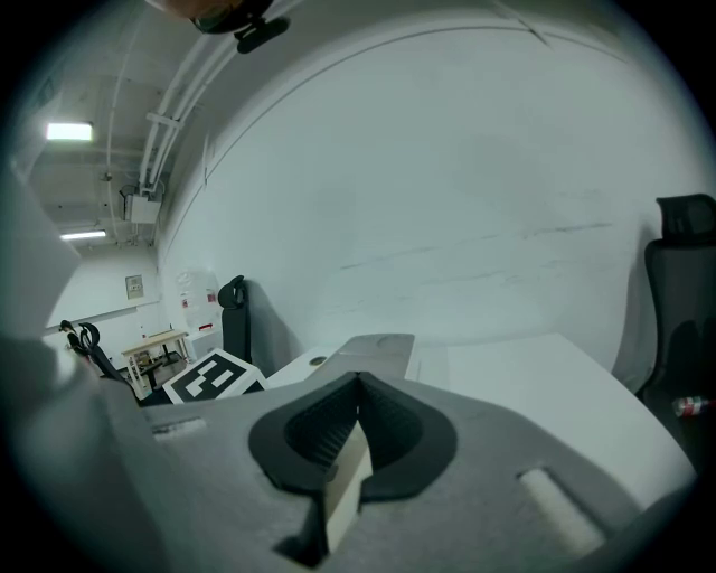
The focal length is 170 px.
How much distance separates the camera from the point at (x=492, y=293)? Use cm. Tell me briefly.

About 42.5 cm from the camera.

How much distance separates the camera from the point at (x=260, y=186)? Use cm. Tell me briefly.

About 73.6 cm from the camera.

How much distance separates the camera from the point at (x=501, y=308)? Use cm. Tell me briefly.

About 41.7 cm from the camera.

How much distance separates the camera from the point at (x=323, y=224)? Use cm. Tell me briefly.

About 61.5 cm from the camera.

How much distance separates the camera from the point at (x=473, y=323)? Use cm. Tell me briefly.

About 45.8 cm from the camera.

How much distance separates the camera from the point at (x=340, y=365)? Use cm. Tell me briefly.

About 35.9 cm from the camera.

